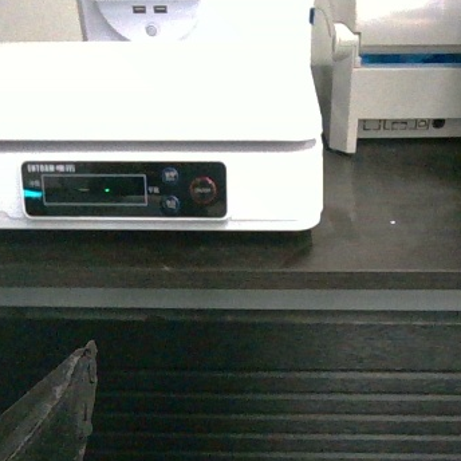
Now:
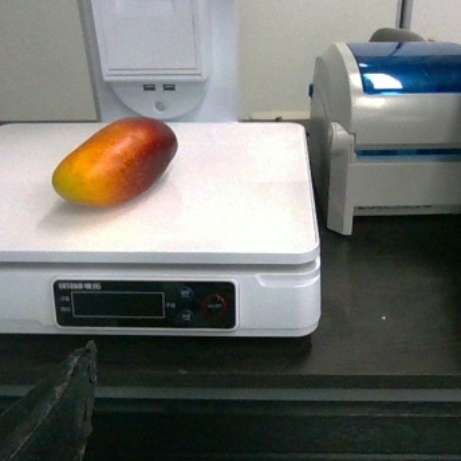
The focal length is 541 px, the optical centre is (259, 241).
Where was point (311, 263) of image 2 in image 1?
[310, 141]
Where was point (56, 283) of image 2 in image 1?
[25, 165]
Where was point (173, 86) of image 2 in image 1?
[165, 7]
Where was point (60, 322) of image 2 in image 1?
[30, 211]
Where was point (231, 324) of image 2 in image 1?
[222, 213]
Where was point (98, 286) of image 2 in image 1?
[71, 168]
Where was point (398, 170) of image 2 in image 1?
[407, 78]
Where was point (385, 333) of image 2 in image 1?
[394, 235]
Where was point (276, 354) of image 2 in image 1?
[273, 253]
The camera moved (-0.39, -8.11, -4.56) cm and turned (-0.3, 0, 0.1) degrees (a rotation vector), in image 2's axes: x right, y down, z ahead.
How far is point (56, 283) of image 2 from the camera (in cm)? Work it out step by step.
Match in image 1: (25, 165)
Lens distortion: small
Without the rotation = (25, 165) rotated by (0.3, 0, -0.1) degrees = (25, 163)
Shift in y = 163 - 283 = -120 px
Pixels from centre = 163 - 241 = -78 px
Depth = (focal length * move down - pixels from centre * move ahead) / shift = (541 * (-8.11) - (-78) * (-4.56)) / (-120) = (-4387.51 - 355.68) / (-120) = -4743.19 / (-120) = 39.5 cm
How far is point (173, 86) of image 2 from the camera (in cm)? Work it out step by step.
Match in image 1: (165, 7)
Lens distortion: small
Without the rotation = (165, 7) rotated by (0.3, 0, -0.1) degrees = (164, 4)
Shift in y = 4 - 86 = -82 px
Pixels from centre = 4 - 241 = -237 px
Depth = (focal length * move down - pixels from centre * move ahead) / shift = (541 * (-8.11) - (-237) * (-4.56)) / (-82) = (-4387.51 - 1080.72) / (-82) = -5468.23 / (-82) = 66.7 cm
